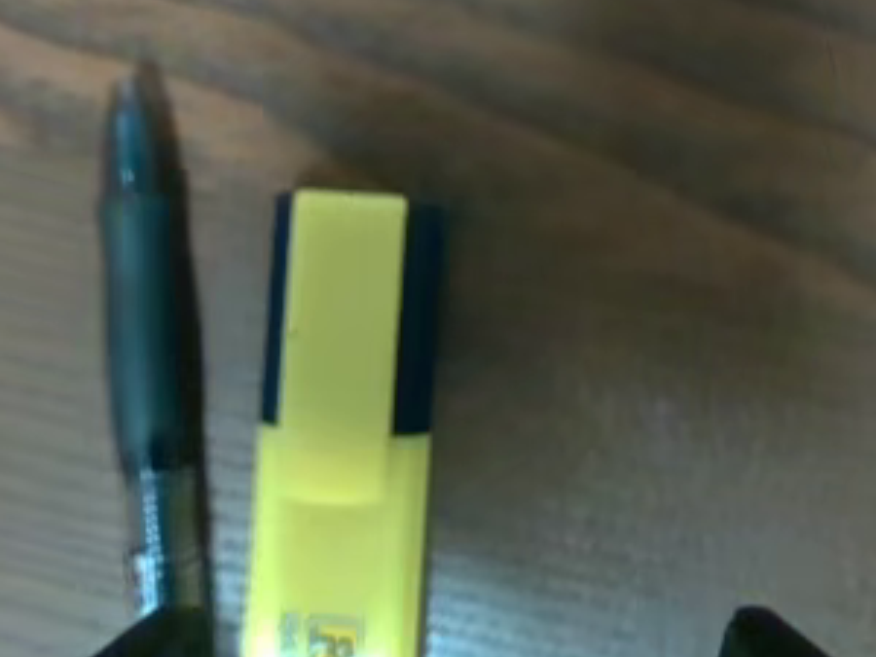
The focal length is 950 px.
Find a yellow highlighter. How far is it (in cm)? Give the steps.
Location: (343, 462)
Edge pixels: (256, 516), (425, 527)
Size in the image = √((425 - 256)² + (527 - 516)²) = 169 px
Actual size ≈ 2.4 cm
Depth = focal length × actual size / size in the image = 950 × 2.4 / 169 = 13.5 cm
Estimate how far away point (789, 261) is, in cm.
14.1
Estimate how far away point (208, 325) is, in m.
0.146
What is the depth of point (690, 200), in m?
0.141
